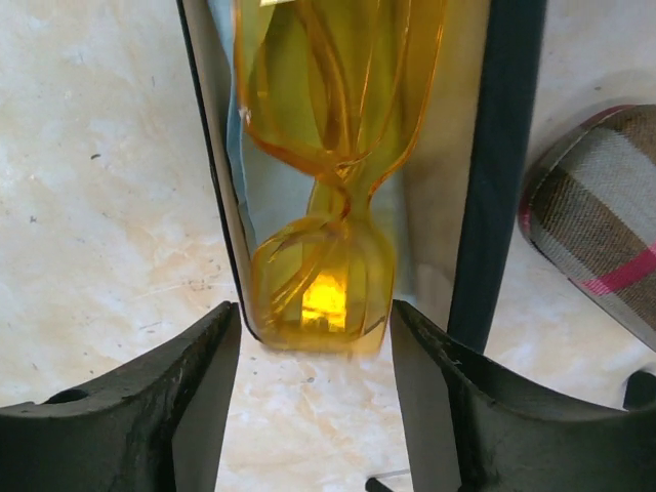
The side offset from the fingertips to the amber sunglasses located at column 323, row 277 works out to 0.3 centimetres to the right.
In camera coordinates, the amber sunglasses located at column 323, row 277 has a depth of 13.6 centimetres.
